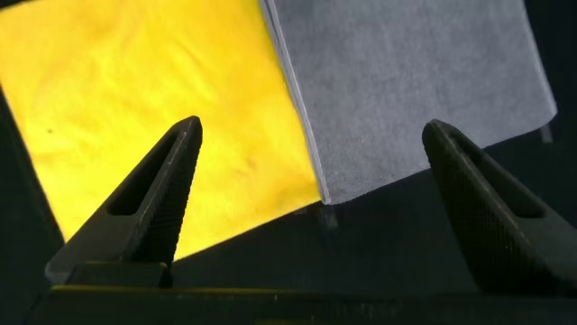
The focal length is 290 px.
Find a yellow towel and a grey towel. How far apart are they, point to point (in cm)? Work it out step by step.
Yellow towel: at (117, 66), depth ~ 28.1 cm
Grey towel: at (395, 63), depth ~ 32.5 cm
Difference in the image plane ~ 28.7 cm
Depth difference = 32.5 - 28.1 = 4.4 cm
Straight-line distance = sqrt(difference in the image plane**2 + depth difference**2) = sqrt(28.7**2 + 4.4**2) = 29.0 cm
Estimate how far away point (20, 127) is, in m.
0.263
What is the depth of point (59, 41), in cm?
26.8
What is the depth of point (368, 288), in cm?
32.3
